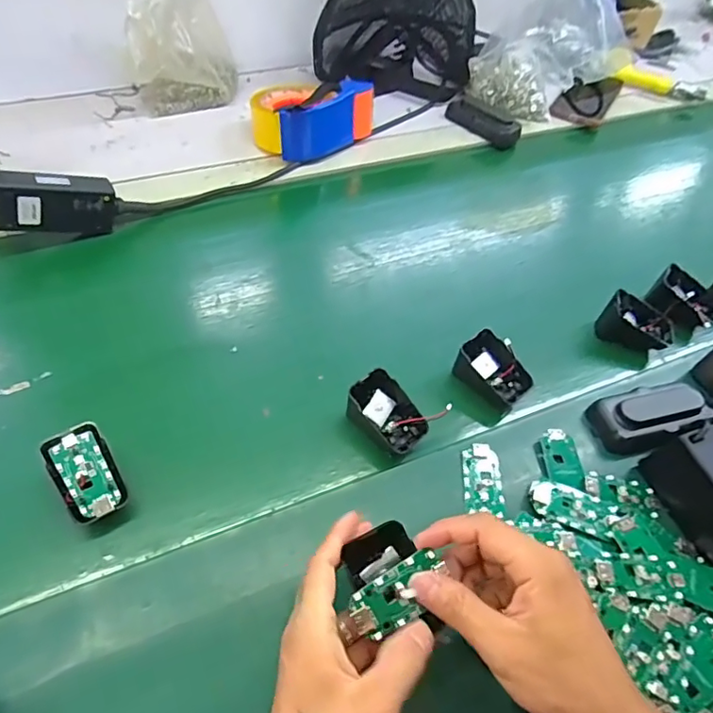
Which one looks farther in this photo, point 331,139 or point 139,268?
point 331,139

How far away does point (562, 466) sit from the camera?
1.501ft

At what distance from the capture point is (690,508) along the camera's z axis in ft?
1.482

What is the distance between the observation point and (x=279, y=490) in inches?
16.65

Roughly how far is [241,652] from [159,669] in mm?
53

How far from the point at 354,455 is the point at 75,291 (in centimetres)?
36.7

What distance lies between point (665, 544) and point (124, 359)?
21.94 inches

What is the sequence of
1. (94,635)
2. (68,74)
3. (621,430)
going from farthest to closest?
(68,74) > (621,430) > (94,635)

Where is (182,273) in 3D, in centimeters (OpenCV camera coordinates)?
(-21.0, -9.9, 64.3)

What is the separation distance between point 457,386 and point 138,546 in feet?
1.020

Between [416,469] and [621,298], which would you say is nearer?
[416,469]

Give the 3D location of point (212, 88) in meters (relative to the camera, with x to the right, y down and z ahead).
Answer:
(-0.201, -0.368, 0.760)

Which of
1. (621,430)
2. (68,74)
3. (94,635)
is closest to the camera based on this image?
(94,635)

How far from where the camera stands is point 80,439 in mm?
384

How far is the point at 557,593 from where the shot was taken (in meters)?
0.276

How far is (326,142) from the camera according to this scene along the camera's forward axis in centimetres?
71.8

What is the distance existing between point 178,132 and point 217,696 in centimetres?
67.2

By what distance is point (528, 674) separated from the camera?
26.8 centimetres

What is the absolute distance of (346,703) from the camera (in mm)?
254

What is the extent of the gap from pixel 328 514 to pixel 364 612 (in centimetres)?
10.5

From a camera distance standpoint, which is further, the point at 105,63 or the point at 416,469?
the point at 105,63

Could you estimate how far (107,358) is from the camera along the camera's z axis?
1.976 ft

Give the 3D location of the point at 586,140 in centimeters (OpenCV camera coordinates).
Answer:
(35.4, -33.2, 89.9)
